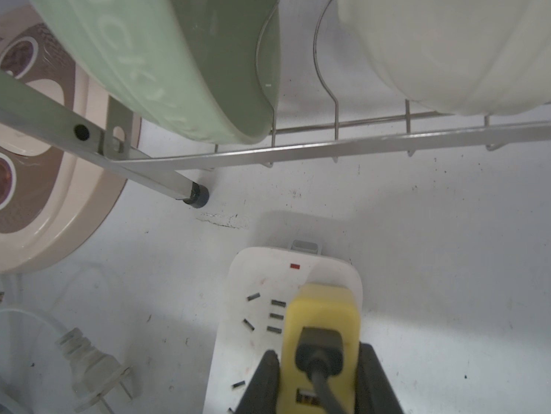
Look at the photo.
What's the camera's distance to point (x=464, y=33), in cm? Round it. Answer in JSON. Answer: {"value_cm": 6}
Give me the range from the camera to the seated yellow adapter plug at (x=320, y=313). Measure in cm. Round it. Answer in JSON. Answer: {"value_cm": 8}
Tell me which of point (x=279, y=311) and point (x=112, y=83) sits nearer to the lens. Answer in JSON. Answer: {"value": "point (x=112, y=83)"}
